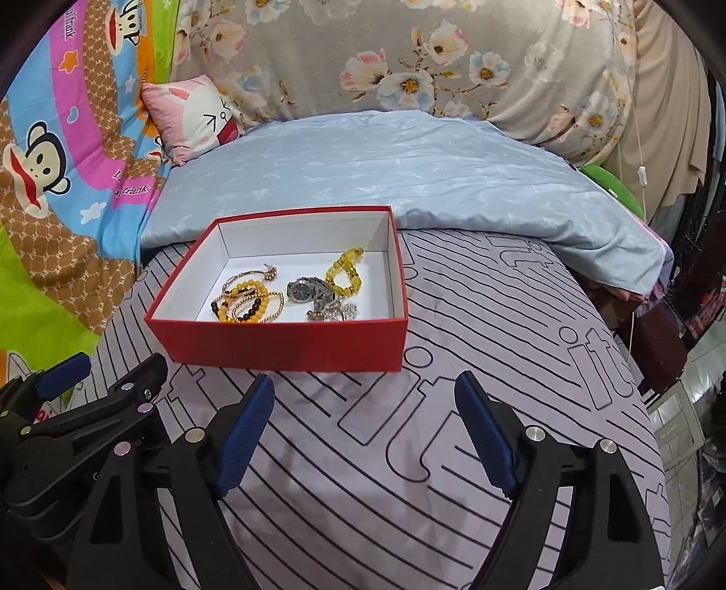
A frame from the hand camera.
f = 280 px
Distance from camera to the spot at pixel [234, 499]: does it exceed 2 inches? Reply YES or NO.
YES
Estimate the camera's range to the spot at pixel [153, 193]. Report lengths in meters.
Roughly 0.454 meters.
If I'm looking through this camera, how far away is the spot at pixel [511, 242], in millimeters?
Approximately 382 millimeters.
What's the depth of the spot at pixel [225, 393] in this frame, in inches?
I'd say 8.6 inches.
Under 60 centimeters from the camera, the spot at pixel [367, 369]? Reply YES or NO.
YES
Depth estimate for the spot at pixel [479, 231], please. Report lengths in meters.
About 0.398 meters.
